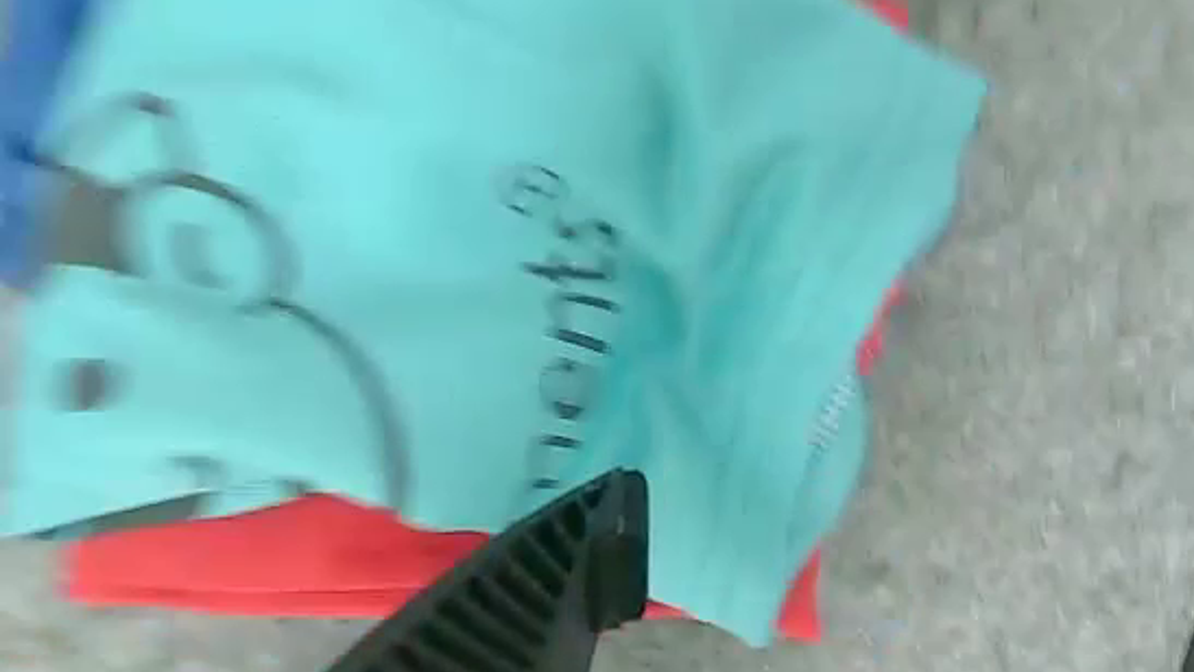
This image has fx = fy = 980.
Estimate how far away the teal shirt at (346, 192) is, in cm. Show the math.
Real size ~ 16.3 cm
Opposite edges: (47, 148), (896, 274)
Apparent size = sqrt((896 - 47)**2 + (274 - 148)**2) = 858 px
Depth = focal length * real size / apparent size = 980 * 16.3 / 858 = 18.6 cm
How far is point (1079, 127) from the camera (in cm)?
26.3
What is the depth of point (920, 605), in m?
0.271
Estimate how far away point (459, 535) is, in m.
0.201
